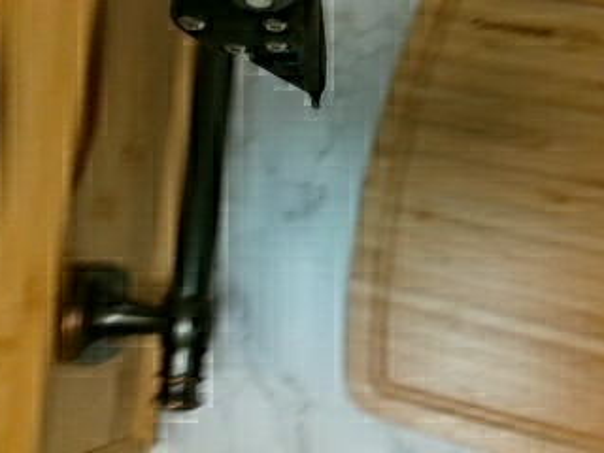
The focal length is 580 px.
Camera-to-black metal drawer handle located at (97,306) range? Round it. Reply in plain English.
The camera is separated from the black metal drawer handle located at (97,306) by 11 in.
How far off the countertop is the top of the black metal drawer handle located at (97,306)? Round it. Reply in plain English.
The top of the black metal drawer handle located at (97,306) is 5 in above the countertop.
